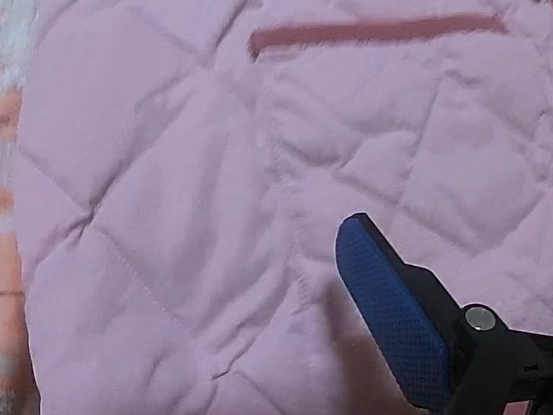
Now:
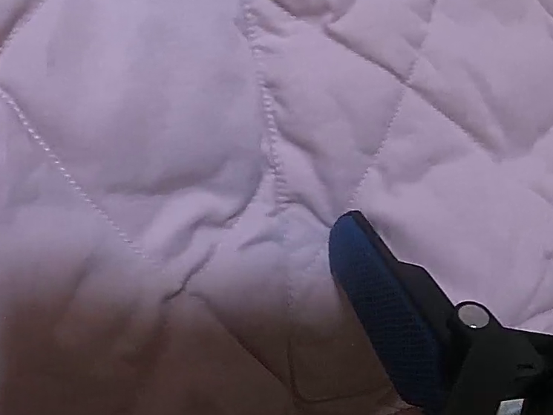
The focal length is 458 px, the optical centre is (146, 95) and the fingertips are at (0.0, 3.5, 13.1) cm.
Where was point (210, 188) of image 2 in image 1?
[250, 297]
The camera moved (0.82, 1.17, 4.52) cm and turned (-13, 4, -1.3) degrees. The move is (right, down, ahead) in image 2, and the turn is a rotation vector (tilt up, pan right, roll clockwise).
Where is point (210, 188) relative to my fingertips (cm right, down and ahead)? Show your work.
Match in image 1: (250, 297)
Lens distortion: too large to triangulate
Estimated depth: about 9.9 cm
Right of the camera = (x - centre x) * depth / focal length = (210 - 146) * 9.9 / 458 = 1.4 cm
Down from the camera = (y - centre y) * depth / focal length = (188 - 95) * 9.9 / 458 = 2.0 cm
Offset = (right, down, depth) - fingertips = (1.4, 2.0, 9.9) - (0.0, 3.5, 13.1) = (1.4, -1.5, -3.2) cm
Would closing now pinch that exact spot? no
